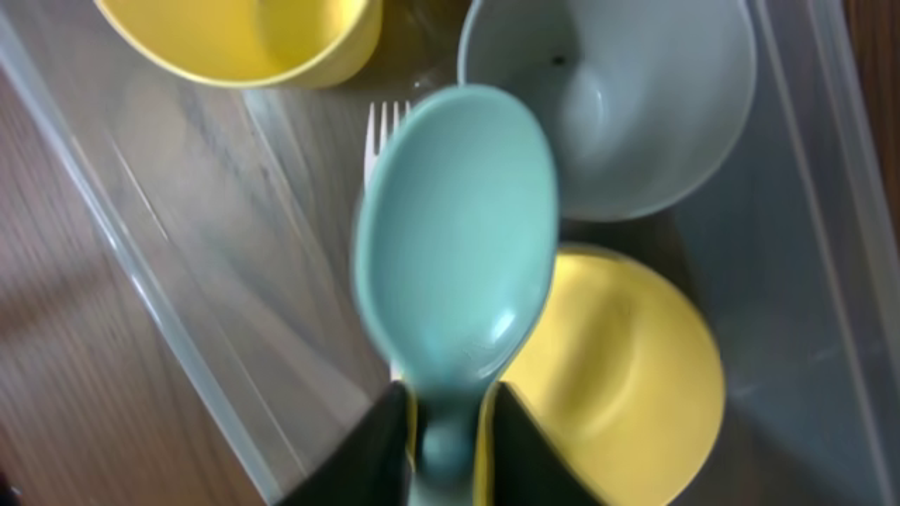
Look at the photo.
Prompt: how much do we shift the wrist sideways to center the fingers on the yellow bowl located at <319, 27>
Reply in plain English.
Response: Measured left/right from the fingertips, the yellow bowl located at <319, 27> sits 2.2in to the left.

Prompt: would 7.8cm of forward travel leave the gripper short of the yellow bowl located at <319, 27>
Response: yes

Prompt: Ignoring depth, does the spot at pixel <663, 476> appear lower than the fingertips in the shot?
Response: Yes.

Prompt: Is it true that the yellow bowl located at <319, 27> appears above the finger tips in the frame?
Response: Yes.

